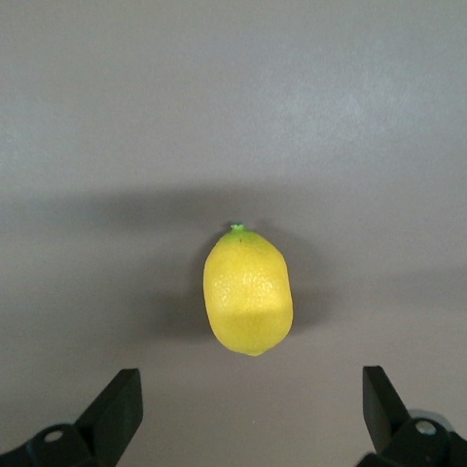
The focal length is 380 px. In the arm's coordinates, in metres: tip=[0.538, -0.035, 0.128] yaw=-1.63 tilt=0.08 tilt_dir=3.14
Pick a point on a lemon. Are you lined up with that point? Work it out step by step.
Lemon: pixel (247, 291)
Spot straight below the gripper: (258, 305)
Error right in the image ≈ -0.007 m
Error up in the image ≈ 0.010 m
Image right, in the arm's axes = (cos(yaw), sin(yaw)) = (cos(-1.63), sin(-1.63)) = (-0.059, -0.998)
Image up, in the arm's axes = (-sin(yaw), cos(yaw)) = (0.998, -0.059)
Move = error right × image right + error up × image up = -0.007 × (-0.059, -0.998) + 0.010 × (0.998, -0.059) = (0.010, 0.006) m
Goal = tip + move = (0.538, -0.035) + (0.010, 0.006) = (0.548, -0.029) m
Distance to move = √(0.010² + 0.006²) = 0.012 m
Lined up (within 0.02 m)? 0.012 < 0.02, so yes
